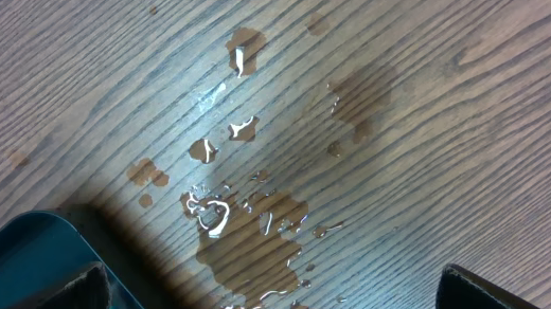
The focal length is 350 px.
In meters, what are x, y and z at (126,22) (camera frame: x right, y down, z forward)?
(-0.095, -0.084, 0.216)

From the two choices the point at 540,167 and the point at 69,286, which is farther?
the point at 540,167

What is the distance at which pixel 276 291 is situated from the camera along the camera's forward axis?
237 mm

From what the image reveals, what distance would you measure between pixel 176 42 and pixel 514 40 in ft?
0.71

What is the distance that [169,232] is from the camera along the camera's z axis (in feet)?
0.76

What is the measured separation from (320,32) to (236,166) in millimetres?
102

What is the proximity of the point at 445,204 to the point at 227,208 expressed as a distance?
148mm

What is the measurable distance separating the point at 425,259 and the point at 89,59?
10.27 inches

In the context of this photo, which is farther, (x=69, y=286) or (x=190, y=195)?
(x=190, y=195)

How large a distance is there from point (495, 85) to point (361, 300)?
0.558 feet

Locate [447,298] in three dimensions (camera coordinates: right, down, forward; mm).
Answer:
(45, 38, 90)

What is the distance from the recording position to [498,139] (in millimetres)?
229

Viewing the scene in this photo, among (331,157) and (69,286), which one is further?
(331,157)

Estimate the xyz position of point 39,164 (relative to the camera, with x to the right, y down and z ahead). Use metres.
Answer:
(-0.157, 0.007, 0.225)

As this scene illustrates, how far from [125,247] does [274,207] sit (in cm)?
10.3

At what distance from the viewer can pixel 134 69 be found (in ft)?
0.72

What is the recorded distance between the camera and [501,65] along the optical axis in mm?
224

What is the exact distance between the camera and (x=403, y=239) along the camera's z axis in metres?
0.23

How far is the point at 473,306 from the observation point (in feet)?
0.26

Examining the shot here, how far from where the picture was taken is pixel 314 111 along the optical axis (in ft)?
0.74

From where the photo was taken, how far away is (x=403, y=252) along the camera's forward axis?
0.24 meters
